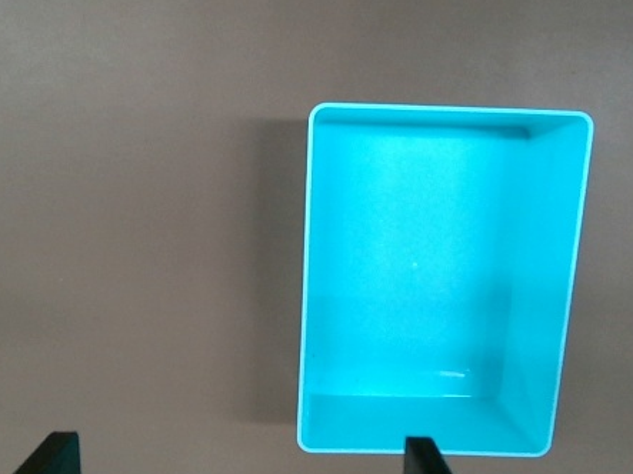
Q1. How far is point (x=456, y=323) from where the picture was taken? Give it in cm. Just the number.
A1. 60.3

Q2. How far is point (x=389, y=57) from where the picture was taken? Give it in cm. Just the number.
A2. 55.2

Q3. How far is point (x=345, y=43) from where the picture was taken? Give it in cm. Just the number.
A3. 54.7

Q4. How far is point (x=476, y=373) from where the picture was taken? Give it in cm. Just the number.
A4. 61.2

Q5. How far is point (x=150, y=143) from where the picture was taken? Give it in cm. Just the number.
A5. 55.0

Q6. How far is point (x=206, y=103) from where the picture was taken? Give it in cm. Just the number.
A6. 54.7

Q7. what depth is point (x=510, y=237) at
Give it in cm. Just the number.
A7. 59.1

